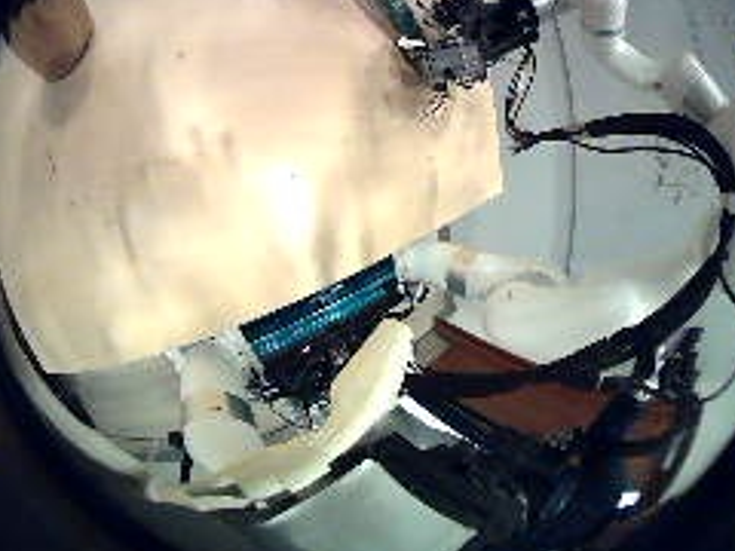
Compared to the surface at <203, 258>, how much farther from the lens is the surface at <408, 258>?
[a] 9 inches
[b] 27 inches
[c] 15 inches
[a] 9 inches
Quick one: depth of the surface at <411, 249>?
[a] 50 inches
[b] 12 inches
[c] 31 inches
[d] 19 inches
[d] 19 inches
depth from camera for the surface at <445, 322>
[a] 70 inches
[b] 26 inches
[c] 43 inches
[a] 70 inches
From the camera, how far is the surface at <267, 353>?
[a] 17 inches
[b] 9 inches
[a] 17 inches
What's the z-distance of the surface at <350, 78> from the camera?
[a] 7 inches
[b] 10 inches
[b] 10 inches
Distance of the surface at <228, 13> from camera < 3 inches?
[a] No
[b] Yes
[a] No
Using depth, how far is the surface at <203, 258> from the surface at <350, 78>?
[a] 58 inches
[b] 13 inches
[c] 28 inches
[b] 13 inches
